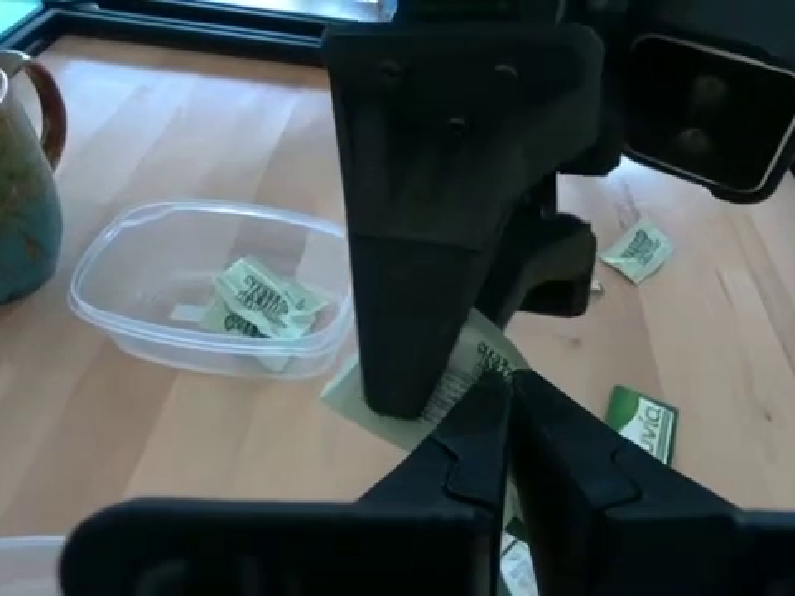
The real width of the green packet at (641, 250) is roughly 0.034 m.
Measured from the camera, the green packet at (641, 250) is 0.400 m away.
